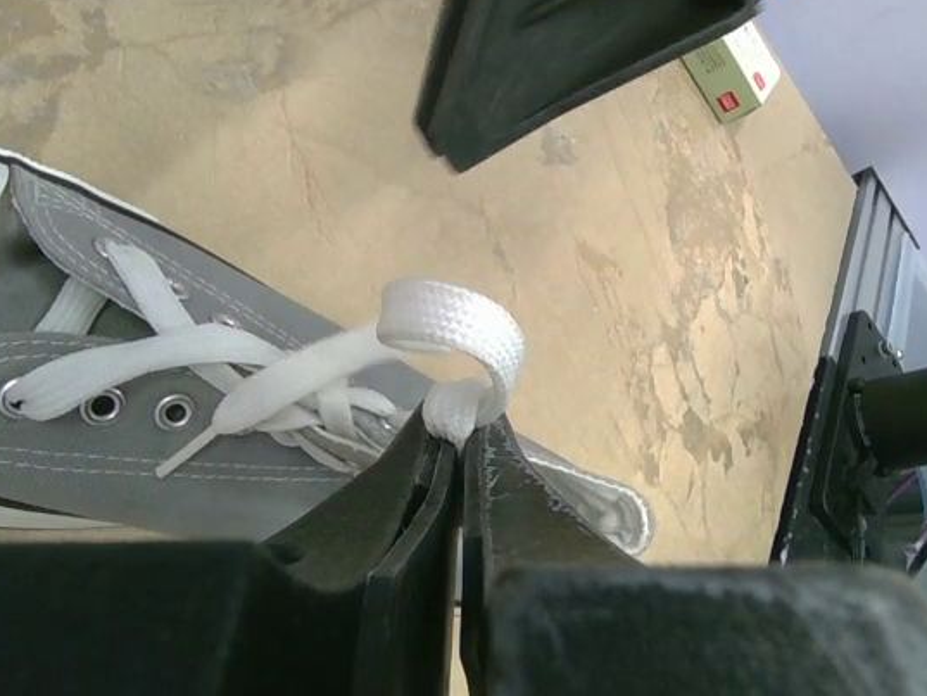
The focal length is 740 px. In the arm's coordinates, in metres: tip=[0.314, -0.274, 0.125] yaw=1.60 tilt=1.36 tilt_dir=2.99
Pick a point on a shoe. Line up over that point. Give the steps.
Shoe: pixel (37, 372)
Spot straight below the gripper: (356, 455)
Offset right in the picture ≈ -0.068 m
Offset up in the picture ≈ 0.010 m
Picture right, in the arm's axes = (cos(yaw), sin(yaw)) = (cos(1.60), sin(1.60)) = (-0.029, 1.000)
Picture up, in the arm's axes = (-sin(yaw), cos(yaw)) = (-1.000, -0.029)
Move = offset right * picture right + offset up * picture up = -0.068 * (-0.029, 1.000) + 0.010 * (-1.000, -0.029) = (-0.008, -0.068) m
Target = tip + move = (0.314, -0.274) + (-0.008, -0.068) = (0.306, -0.342) m
Distance to move = sqrt((-0.008)^2 + (-0.068)^2) = 0.068 m
Lined up already (within 0.02 m)? 0.068 >= 0.02, so no
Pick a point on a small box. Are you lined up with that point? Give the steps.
Small box: pixel (732, 69)
Spot straight below the gripper: (356, 455)
Offset right in the picture ≈ 0.284 m
Offset up in the picture ≈ 0.321 m
Picture right, in the arm's axes = (cos(yaw), sin(yaw)) = (cos(1.60), sin(1.60)) = (-0.029, 1.000)
Picture up, in the arm's axes = (-sin(yaw), cos(yaw)) = (-1.000, -0.029)
Move = offset right * picture right + offset up * picture up = 0.284 * (-0.029, 1.000) + 0.321 * (-1.000, -0.029) = (-0.329, 0.275) m
Target = tip + move = (0.314, -0.274) + (-0.329, 0.275) = (-0.015, 0.001) m
Distance to move = sqrt((-0.329)^2 + 0.275^2) = 0.429 m
Lined up (within 0.02 m)? 0.429 >= 0.02, so no
